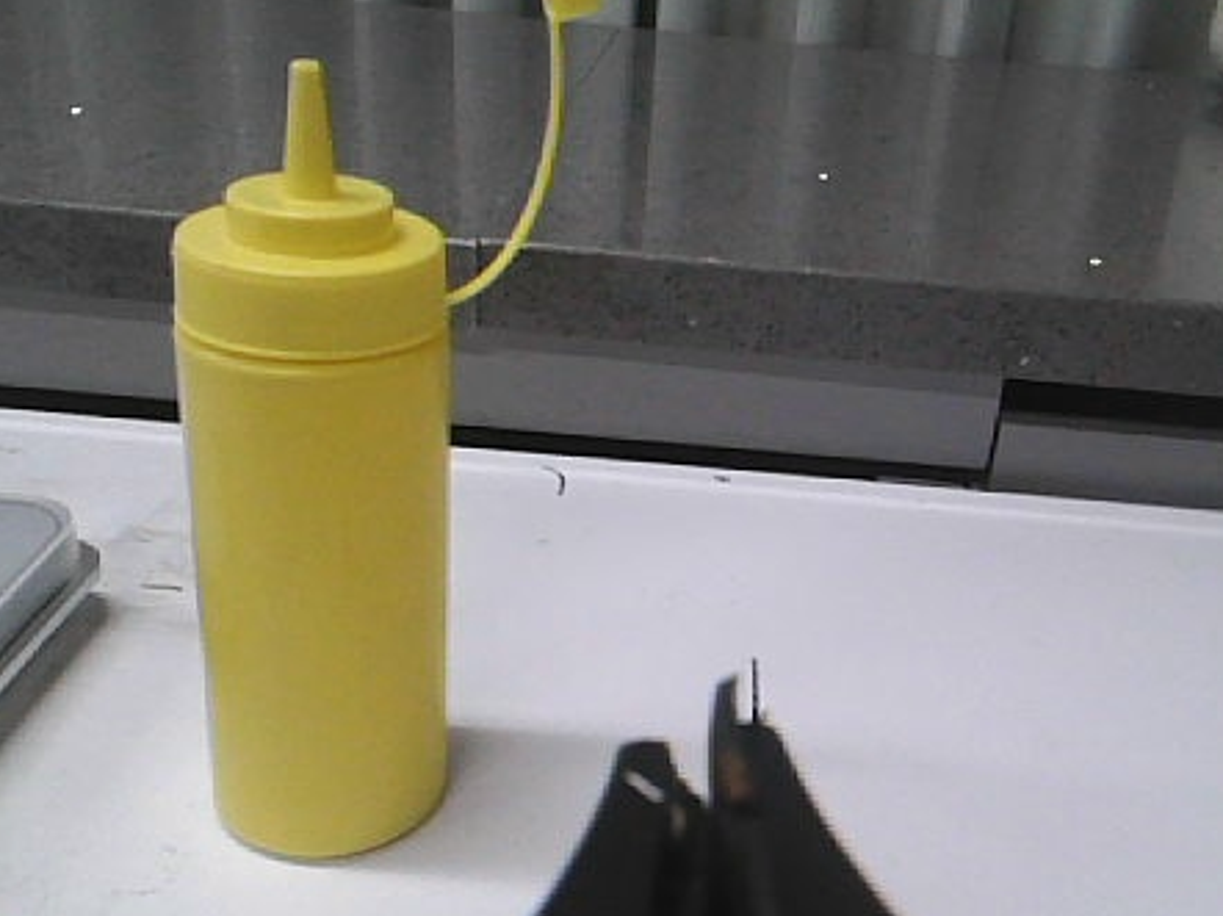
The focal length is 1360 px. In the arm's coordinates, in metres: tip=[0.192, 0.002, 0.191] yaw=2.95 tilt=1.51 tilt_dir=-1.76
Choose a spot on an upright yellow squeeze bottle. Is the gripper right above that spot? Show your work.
Upright yellow squeeze bottle: pixel (327, 554)
Going straight down, the gripper lands: below the picture
Offset right in the picture ~ -0.085 m
Offset up in the picture ~ 0.192 m
Picture right, in the arm's axes = (cos(yaw), sin(yaw)) = (cos(2.95), sin(2.95)) = (-0.982, 0.190)
Picture up, in the arm's axes = (-sin(yaw), cos(yaw)) = (-0.190, -0.982)
Move = offset right * picture right + offset up * picture up = -0.085 * (-0.982, 0.190) + 0.192 * (-0.190, -0.982) = (0.047, -0.205) m
New position = tip + move = (0.192, 0.002) + (0.047, -0.205) = (0.239, -0.203) m
Length of the move = sqrt(0.047**2 + (-0.205)**2) = 0.210 m
Lined up (within 0.02 m)? 0.210 >= 0.02, so no
